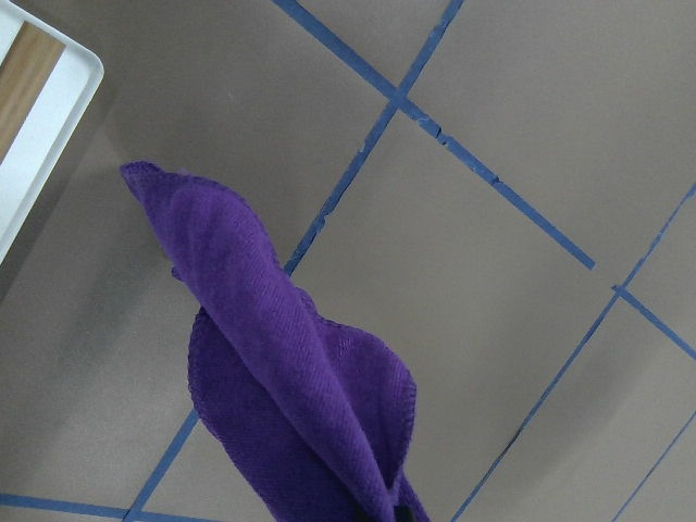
Input: Tell me: the surface at x=94, y=408 or the surface at x=108, y=157, which is nearer the camera?
Output: surface at x=108, y=157
Input: Tell me: the surface at x=246, y=120 or the surface at x=670, y=215, which is nearer the camera?
Output: surface at x=246, y=120
Input: Tell me: the surface at x=460, y=480 or the surface at x=34, y=170, which is nearer the camera?
Output: surface at x=34, y=170
